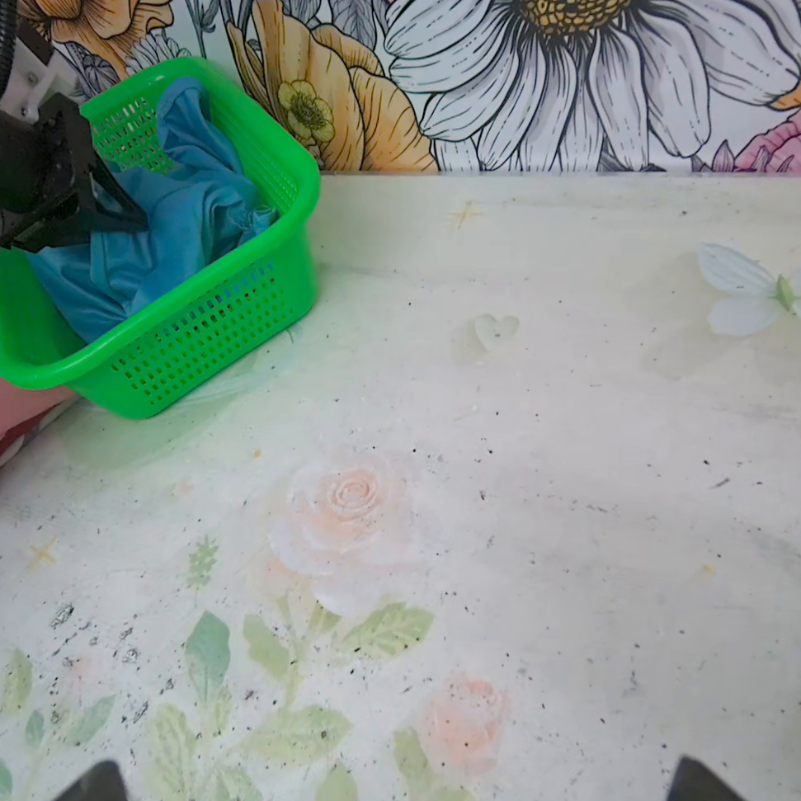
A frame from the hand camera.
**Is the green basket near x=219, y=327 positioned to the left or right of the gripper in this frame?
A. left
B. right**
A. left

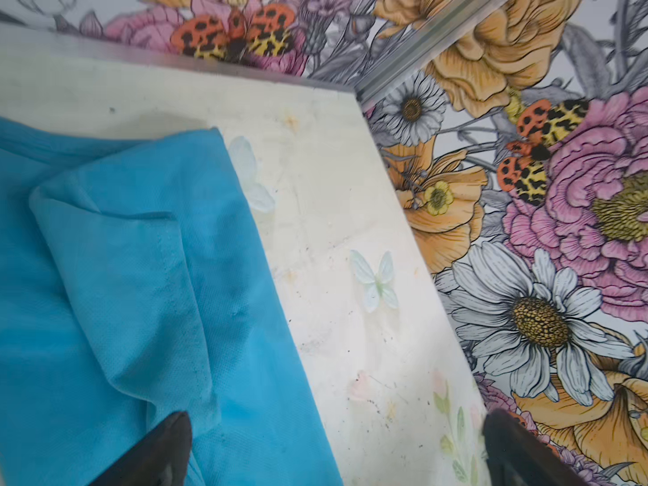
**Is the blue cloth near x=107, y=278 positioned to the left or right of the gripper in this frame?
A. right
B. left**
B. left

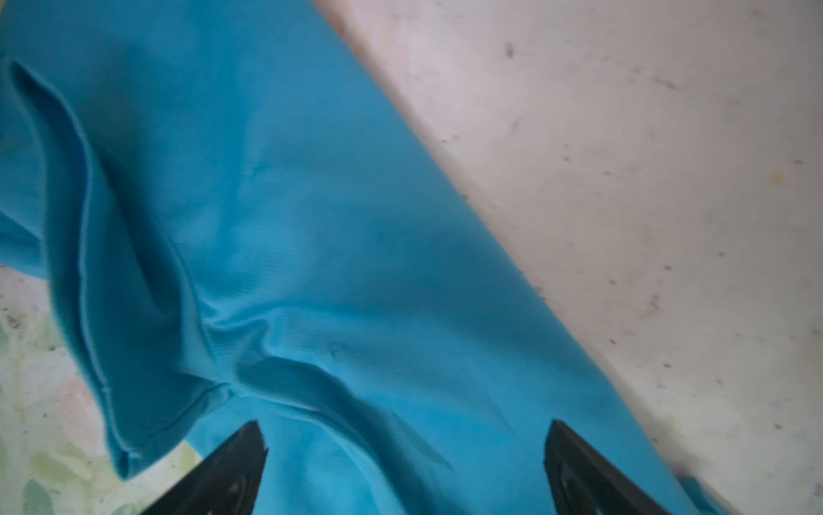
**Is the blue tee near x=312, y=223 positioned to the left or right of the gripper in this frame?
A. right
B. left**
B. left

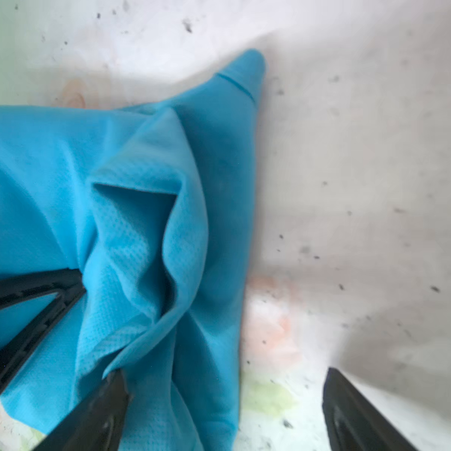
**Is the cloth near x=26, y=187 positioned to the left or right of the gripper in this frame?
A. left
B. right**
A. left

